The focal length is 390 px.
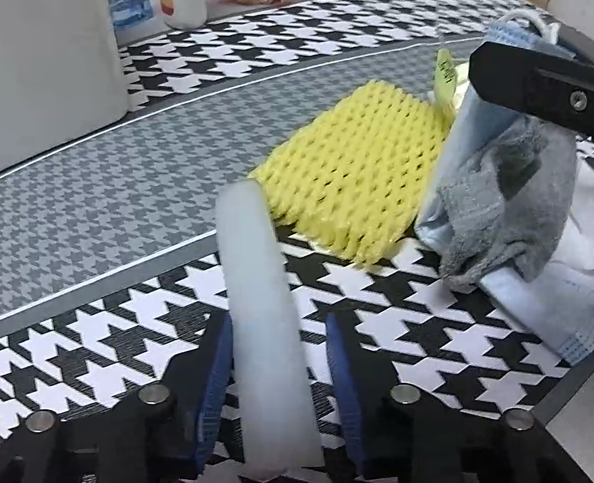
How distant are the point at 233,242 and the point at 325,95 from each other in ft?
0.417

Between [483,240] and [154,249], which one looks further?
[154,249]

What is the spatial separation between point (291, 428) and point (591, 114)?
0.370 feet

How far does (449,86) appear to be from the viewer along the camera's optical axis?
168 mm

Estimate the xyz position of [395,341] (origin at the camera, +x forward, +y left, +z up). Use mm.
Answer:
(129, -34, -35)

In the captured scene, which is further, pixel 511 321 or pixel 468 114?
pixel 511 321

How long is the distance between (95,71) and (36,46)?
0.038m

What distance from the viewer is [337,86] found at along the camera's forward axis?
0.226m

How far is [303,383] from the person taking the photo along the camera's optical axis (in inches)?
4.38

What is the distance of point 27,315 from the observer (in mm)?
131

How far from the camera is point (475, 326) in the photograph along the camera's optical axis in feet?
0.432

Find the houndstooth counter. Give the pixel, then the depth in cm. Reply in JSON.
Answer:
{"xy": [25, 225], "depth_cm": 16.0}

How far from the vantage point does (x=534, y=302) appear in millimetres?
124

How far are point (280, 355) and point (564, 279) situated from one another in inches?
4.45

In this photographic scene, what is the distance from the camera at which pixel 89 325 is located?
0.131 m

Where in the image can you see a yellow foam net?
(352, 175)

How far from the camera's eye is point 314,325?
0.134 meters

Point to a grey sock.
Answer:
(503, 197)

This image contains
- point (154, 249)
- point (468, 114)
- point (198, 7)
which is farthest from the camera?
point (198, 7)

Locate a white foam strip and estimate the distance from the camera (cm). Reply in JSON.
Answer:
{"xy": [265, 317], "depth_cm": 12.0}

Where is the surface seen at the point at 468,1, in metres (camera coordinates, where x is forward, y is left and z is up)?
(0.365, -0.211, 0.283)
